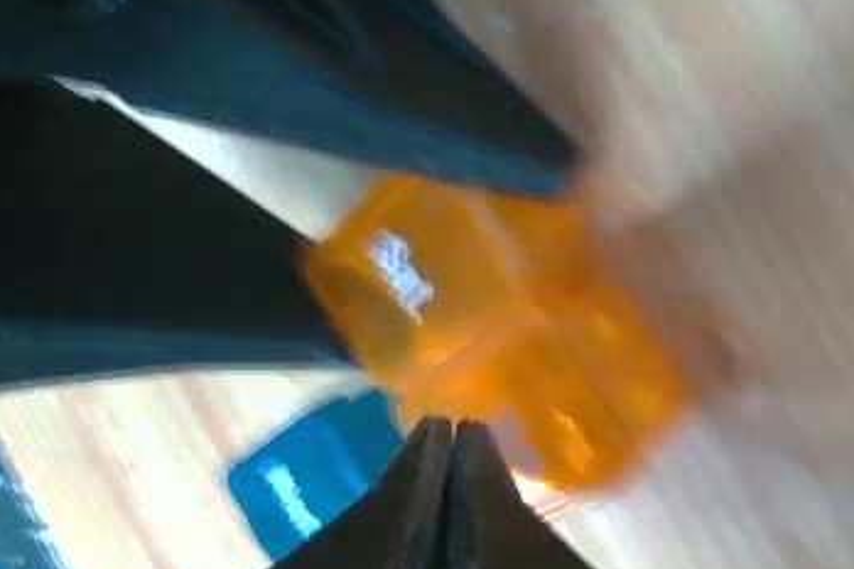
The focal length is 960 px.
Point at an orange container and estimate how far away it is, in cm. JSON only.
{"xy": [474, 302], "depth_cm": 14.1}
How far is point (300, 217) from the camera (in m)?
0.193
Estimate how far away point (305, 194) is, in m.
0.190
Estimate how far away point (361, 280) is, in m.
0.151
